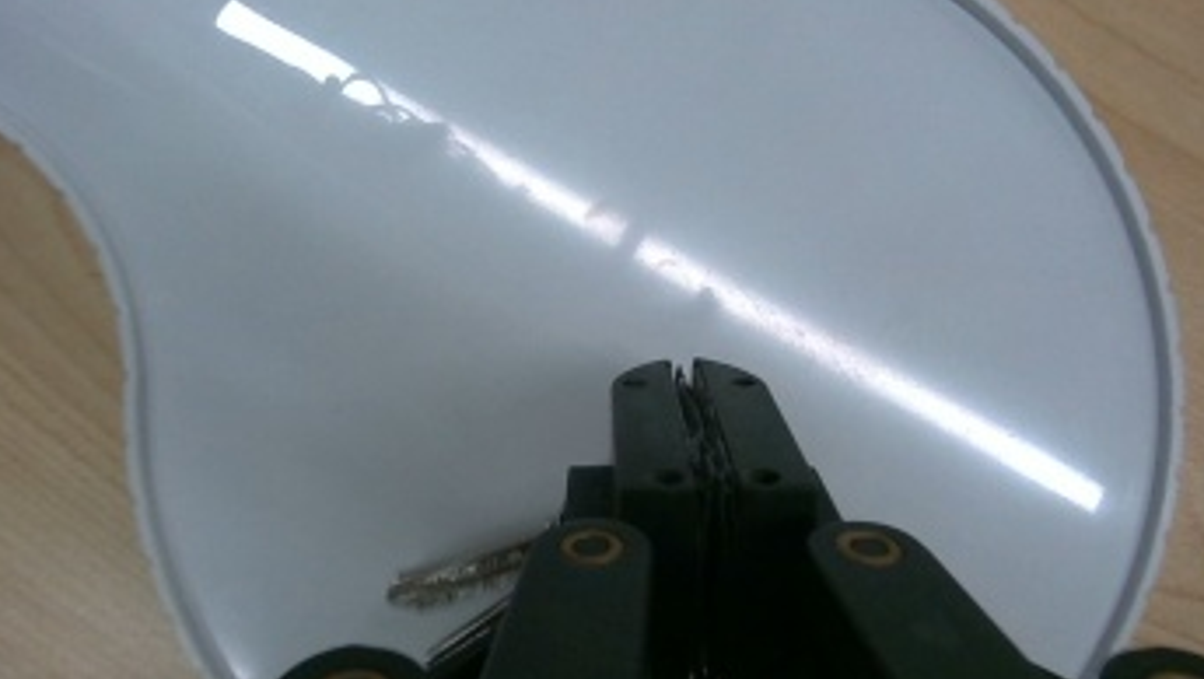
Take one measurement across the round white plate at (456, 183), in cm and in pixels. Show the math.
True size ~ 17.0 cm
Edges: (127, 337), (1174, 337)
Size in pixels = 1174 - 127 = 1047 px
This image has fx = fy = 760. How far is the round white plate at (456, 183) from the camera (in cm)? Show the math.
Depth = focal length * true size / size in pixels = 760 * 17.0 / 1047 = 12.3 cm
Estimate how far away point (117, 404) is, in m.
0.13
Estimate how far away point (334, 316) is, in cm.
12.4
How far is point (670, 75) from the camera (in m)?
0.12
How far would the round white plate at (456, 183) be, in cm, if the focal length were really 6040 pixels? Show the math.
Depth = focal length * true size / size in pixels = 6040 * 17.0 / 1047 = 98.1 cm
